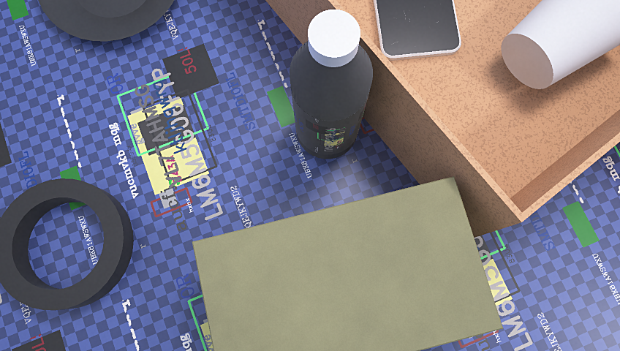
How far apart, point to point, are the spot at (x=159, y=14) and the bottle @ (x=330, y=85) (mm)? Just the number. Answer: 238
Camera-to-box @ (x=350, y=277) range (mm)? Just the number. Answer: 339
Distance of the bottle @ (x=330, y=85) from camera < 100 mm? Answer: no
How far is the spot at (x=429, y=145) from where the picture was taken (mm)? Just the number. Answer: 370
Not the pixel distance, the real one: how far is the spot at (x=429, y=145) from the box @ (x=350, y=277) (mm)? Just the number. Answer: 113
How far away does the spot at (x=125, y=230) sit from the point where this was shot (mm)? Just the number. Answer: 424
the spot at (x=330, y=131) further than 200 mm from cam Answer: yes
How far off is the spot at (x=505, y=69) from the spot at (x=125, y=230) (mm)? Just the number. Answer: 370
